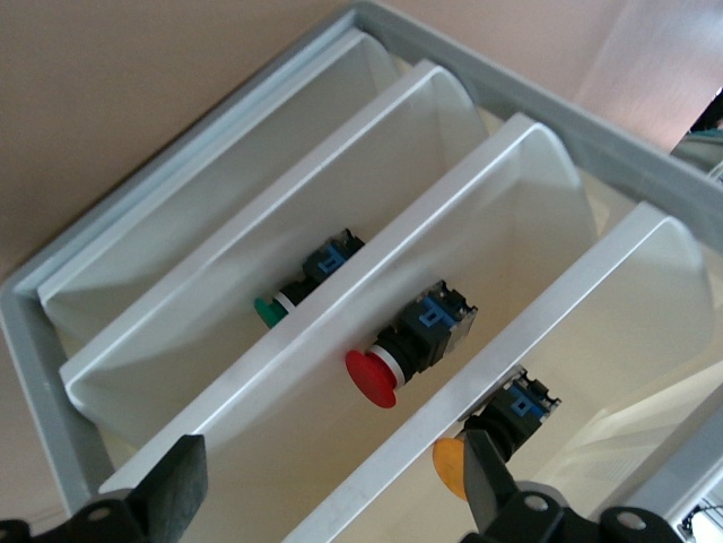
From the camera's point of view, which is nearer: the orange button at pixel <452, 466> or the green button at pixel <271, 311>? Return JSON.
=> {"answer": "orange button"}
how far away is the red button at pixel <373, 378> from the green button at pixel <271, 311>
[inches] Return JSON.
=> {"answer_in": 3.0}
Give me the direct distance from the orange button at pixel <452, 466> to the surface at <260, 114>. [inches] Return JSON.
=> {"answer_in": 9.0}
